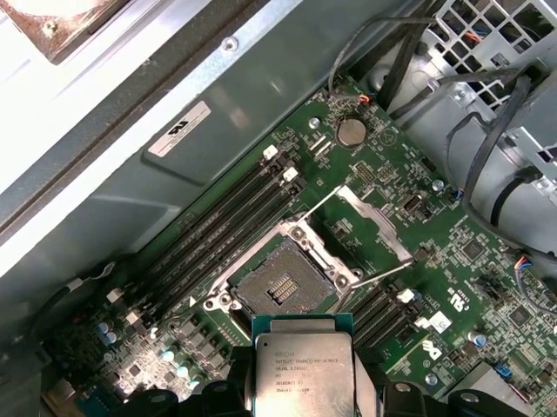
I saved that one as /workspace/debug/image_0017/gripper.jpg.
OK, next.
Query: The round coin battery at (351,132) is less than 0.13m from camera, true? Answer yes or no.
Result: no
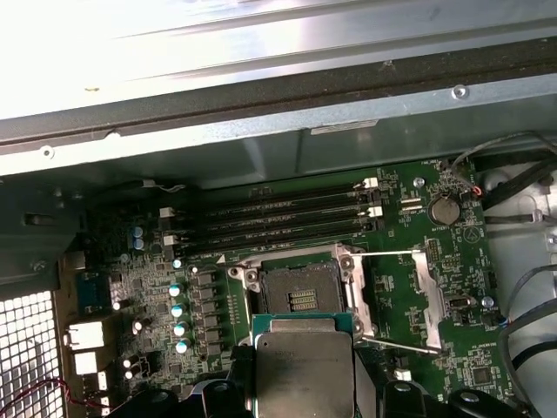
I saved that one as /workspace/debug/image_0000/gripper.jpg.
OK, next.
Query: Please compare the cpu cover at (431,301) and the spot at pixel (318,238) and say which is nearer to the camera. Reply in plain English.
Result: Should be the cpu cover at (431,301).
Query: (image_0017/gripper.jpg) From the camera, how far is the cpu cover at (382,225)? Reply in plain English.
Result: Somewhere near 0.249m.
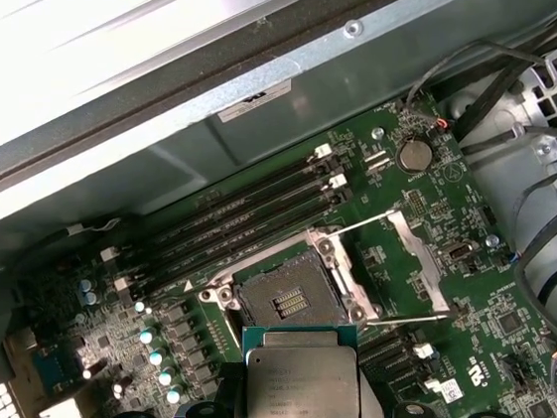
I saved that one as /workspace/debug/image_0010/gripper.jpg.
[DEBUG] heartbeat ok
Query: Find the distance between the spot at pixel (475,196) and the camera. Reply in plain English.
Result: 0.255m.
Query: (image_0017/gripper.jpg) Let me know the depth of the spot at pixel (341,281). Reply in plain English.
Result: The depth is 0.245m.
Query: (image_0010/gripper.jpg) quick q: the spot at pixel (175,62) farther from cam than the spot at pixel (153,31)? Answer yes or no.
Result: no
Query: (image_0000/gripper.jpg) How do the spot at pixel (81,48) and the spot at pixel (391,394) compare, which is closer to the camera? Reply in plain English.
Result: The spot at pixel (391,394) is closer to the camera.
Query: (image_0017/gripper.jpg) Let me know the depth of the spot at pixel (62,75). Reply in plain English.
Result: That's 0.276m.
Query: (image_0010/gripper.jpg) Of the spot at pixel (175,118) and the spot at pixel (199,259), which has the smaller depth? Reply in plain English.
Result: The spot at pixel (175,118) is closer.
